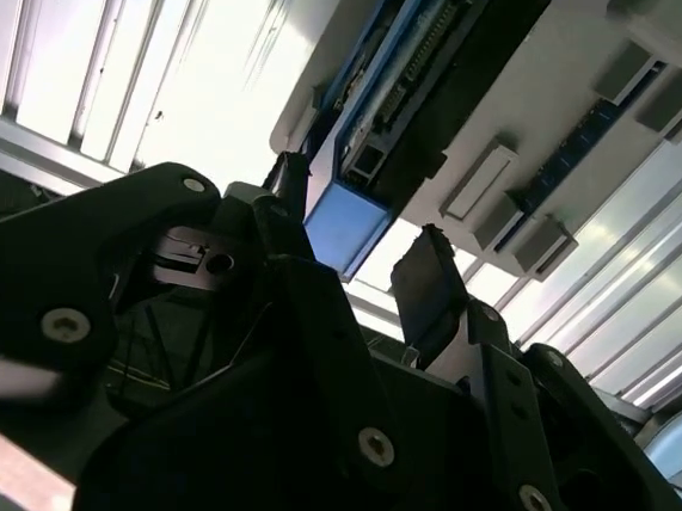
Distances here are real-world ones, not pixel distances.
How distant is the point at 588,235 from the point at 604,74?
11.4 centimetres

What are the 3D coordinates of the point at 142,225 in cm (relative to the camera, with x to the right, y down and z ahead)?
(-3.6, -0.6, 8.5)

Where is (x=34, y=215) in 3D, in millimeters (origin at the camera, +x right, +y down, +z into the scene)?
(-49, -6, 74)

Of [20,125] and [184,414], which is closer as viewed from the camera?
[184,414]

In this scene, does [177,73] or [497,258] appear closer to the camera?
[177,73]

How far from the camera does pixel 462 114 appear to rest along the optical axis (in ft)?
0.421

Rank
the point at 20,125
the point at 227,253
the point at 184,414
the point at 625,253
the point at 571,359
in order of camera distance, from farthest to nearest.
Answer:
the point at 571,359 > the point at 625,253 > the point at 20,125 > the point at 227,253 > the point at 184,414

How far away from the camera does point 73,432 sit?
60 mm

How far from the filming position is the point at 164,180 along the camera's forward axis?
0.320 feet

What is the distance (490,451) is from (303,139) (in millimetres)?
209

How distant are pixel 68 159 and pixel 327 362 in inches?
11.38

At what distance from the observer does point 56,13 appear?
0.247m

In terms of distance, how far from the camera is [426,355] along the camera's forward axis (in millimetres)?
125

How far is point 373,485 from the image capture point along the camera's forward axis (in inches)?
2.30

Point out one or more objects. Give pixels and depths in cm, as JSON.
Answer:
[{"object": "disk", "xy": [413, 91], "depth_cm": 12.6}]

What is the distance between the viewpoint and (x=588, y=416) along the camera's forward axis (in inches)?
3.98

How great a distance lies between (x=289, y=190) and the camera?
0.127 m

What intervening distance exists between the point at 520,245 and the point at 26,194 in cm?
127.4
